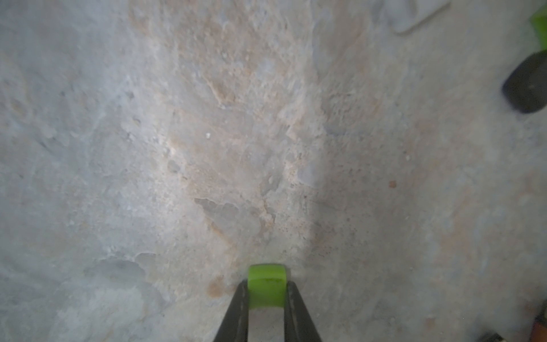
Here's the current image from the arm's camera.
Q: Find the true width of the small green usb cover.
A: 0.018 m
